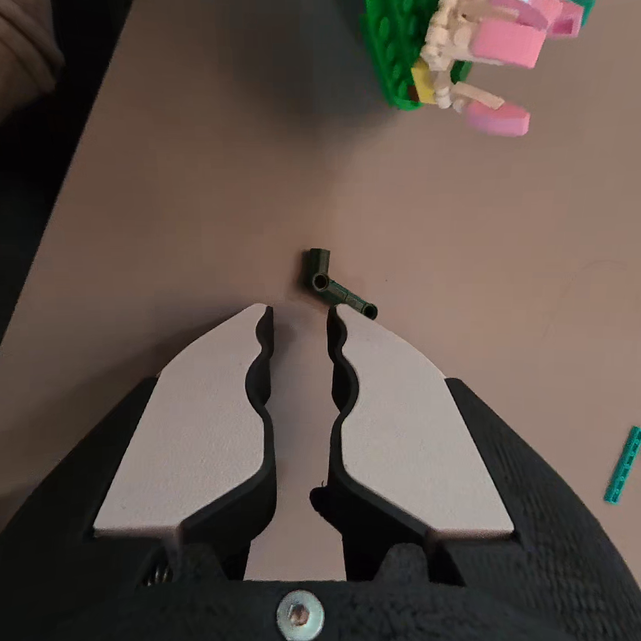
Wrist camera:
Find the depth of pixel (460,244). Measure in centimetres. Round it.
Roughly 19 cm.
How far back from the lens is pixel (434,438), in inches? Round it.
Roughly 3 in.
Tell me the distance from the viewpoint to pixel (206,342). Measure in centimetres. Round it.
Roughly 11 cm.
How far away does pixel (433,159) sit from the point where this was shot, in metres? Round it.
Roughly 0.18 m.
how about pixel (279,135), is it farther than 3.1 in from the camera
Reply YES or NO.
YES.
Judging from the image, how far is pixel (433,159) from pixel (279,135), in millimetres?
Roughly 69 mm.
